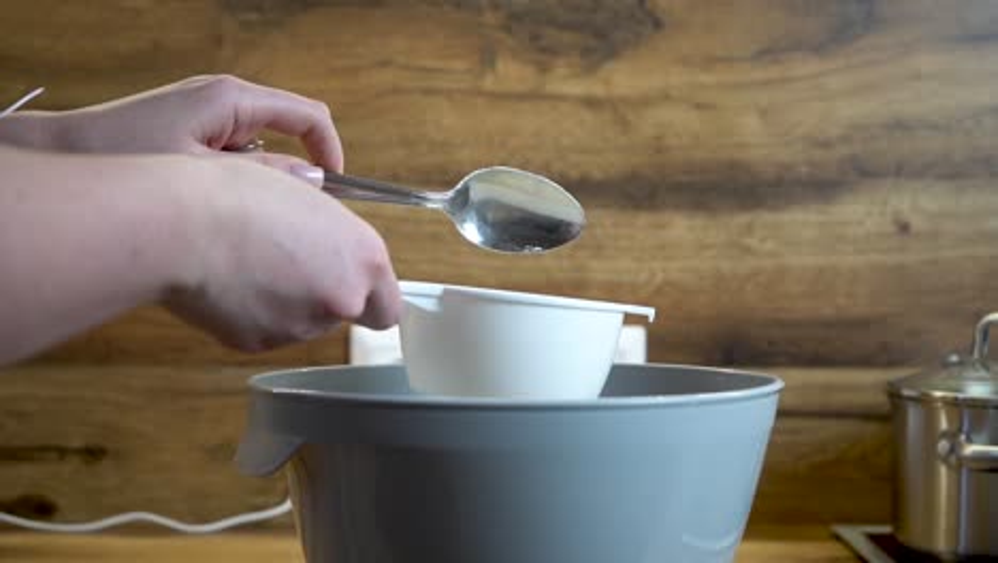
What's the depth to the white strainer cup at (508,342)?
Approximately 35.1 inches.
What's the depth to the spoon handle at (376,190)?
Approximately 37.2 inches.
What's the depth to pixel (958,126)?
Approximately 46.1 inches.
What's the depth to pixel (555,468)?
Approximately 31.7 inches.
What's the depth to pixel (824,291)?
Approximately 46.1 inches.
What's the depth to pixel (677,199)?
Approximately 45.9 inches.
